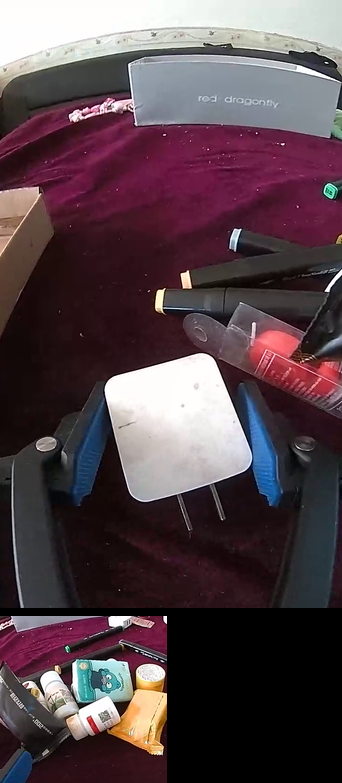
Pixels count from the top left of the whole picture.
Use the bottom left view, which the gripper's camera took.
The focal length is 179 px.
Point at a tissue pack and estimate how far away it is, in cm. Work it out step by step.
Pixel: (101, 683)
Opposite edges: (72, 681), (131, 680)
Apparent span = sqrt((131 - 72)**2 + (681 - 680)**2) = 59 px
Physical span ~ 7.7 cm
Depth = focal length * physical span / apparent span = 179 * 7.7 / 59 = 23.4 cm
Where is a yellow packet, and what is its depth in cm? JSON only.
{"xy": [147, 714], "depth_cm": 19.1}
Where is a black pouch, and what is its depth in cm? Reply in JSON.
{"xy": [24, 709], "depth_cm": 18.2}
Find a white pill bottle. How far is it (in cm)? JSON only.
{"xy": [95, 719], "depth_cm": 19.1}
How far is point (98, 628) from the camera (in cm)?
42.1
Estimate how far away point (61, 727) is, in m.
0.185
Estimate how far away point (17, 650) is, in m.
0.405
